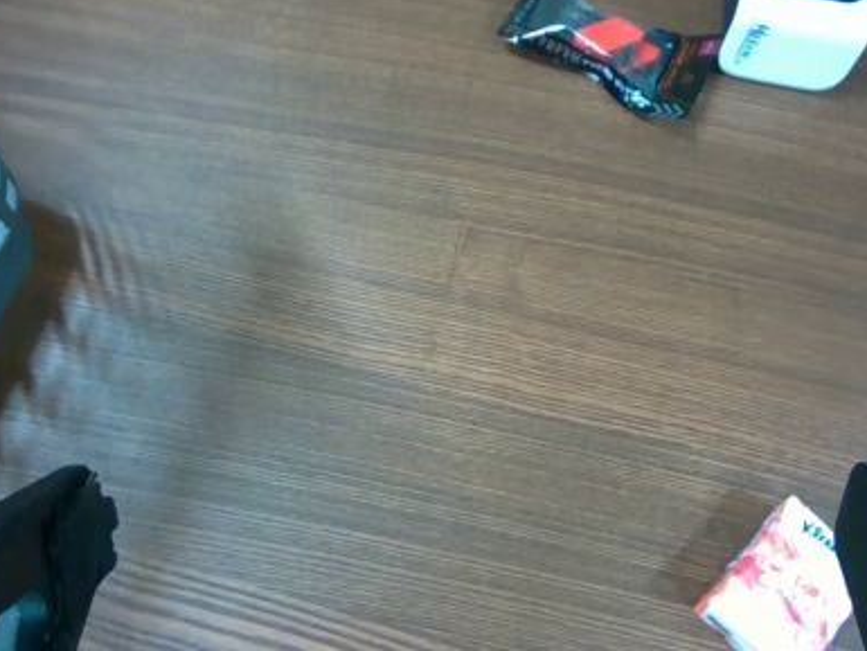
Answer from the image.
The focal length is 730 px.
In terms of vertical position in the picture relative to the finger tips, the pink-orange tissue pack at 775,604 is further down.
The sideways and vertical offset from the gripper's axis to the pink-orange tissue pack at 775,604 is 14.1cm to the right and 22.6cm down.
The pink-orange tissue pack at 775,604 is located 31.1cm from the end effector's fingertips.
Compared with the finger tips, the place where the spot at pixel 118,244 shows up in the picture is higher.
